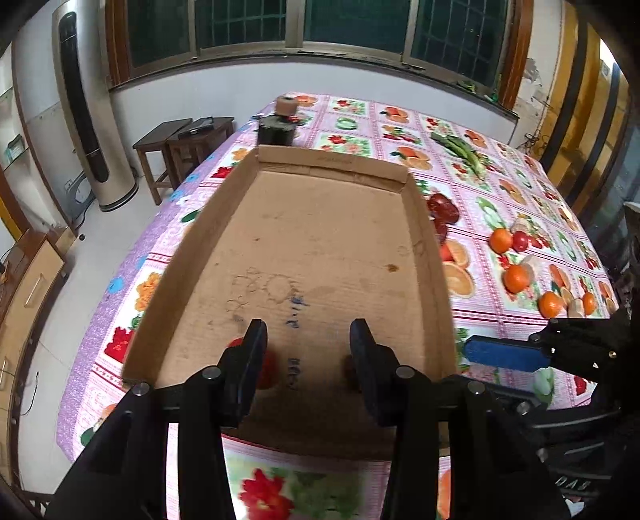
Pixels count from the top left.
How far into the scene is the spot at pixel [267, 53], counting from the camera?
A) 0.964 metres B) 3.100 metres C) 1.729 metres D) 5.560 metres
A)

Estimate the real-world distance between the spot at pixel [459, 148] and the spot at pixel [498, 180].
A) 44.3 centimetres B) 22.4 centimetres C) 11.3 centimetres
C)

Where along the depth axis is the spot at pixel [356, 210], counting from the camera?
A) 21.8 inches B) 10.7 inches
B)

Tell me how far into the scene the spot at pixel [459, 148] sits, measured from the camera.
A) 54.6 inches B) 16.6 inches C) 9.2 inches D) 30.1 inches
B)

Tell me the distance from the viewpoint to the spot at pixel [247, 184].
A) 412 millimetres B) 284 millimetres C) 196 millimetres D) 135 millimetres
B)

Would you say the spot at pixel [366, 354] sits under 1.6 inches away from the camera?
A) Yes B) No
B)

